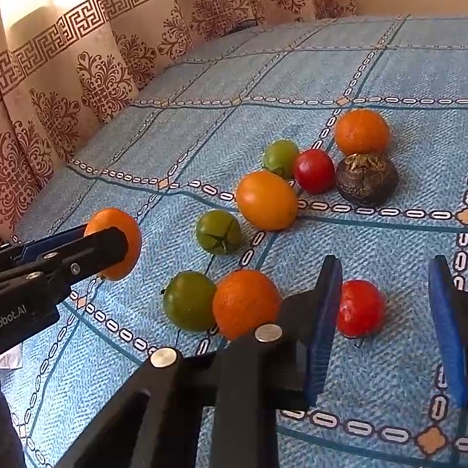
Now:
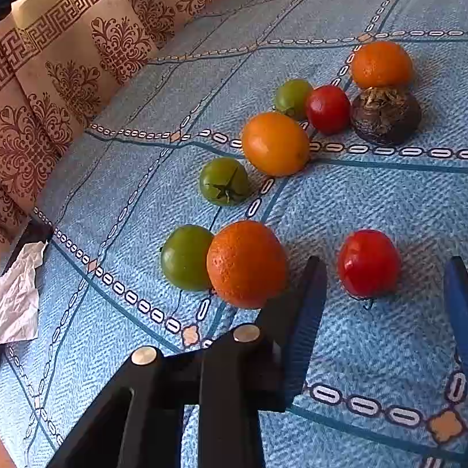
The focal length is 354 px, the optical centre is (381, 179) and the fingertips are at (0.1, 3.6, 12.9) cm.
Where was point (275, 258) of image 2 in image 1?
[274, 302]
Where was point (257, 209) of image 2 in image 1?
[251, 259]
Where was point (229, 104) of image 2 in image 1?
[217, 157]
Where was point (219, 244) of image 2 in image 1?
[226, 286]
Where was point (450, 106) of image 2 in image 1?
[423, 171]
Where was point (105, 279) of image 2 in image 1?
[97, 315]
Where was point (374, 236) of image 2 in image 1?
[363, 284]
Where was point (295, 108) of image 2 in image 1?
[283, 167]
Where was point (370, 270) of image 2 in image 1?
[361, 313]
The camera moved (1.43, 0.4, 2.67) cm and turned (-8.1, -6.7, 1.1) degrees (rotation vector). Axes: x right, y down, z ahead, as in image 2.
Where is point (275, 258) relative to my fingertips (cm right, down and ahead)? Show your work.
In image 1: (274, 302)
Lens distortion: noticeable, but triangulation still works here
With the camera's turn undone = (274, 302) rotated by (8.1, 6.7, -1.1) degrees = (323, 247)
Disparity in x = 323 − 275 = 48 px
Pixels from centre = 323 − 381 = -58 px
Depth = (focal length × move right − pixels from centre × move ahead) ÷ disparity = (354 × 1.43 − (-58) × 2.67) ÷ 48 = (506.22 − (-154.86)) ÷ 48 = 661.08 ÷ 48 = 13.8 cm
Right of the camera ≈ -4.4 cm
Down from the camera ≈ 3.3 cm
Offset = (right, down, depth) − fingertips = (-4.4, 3.3, 13.8) − (0.1, 3.6, 12.9) = (-4.5, -0.3, 0.9) cm
Between the fingers? maybe
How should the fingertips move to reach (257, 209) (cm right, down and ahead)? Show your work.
In image 1: (251, 259)
Lens distortion: too large to triangulate
Estimated depth ≈ 19.0 cm
Right of the camera ≈ -7.0 cm
Down from the camera ≈ 1.7 cm
Offset = (right, down, depth) − fingertips = (-7.0, 1.7, 19.0) − (0.1, 3.6, 12.9) = (-7.1, -1.9, 6.1) cm
Between the fingers? no
